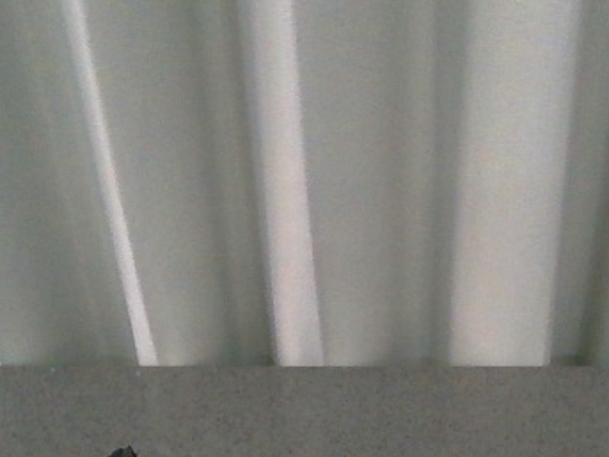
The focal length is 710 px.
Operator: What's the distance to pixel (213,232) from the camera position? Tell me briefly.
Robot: Looks like 637 mm.
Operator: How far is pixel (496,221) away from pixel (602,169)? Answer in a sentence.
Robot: That's roughly 112 mm.
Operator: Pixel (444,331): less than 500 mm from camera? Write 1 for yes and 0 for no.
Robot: 0
